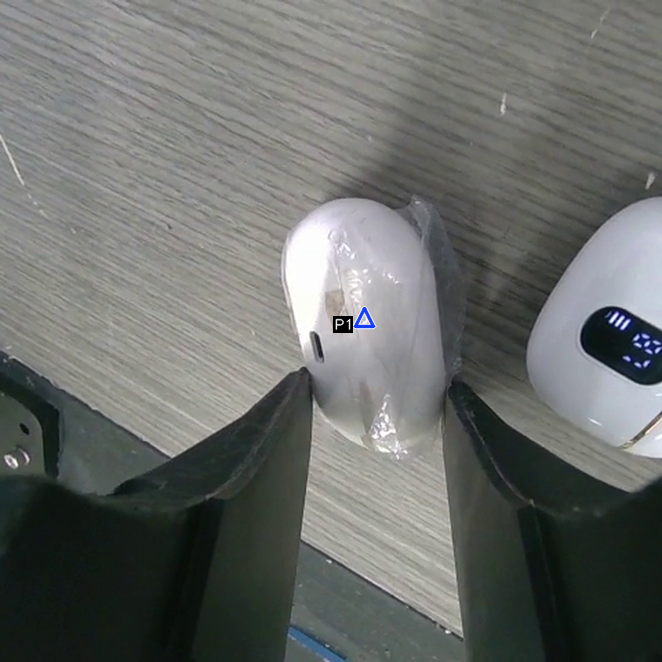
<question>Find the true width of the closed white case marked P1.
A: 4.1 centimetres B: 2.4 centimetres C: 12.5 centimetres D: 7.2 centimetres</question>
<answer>A</answer>
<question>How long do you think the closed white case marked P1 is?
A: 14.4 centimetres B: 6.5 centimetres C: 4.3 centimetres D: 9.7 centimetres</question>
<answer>B</answer>
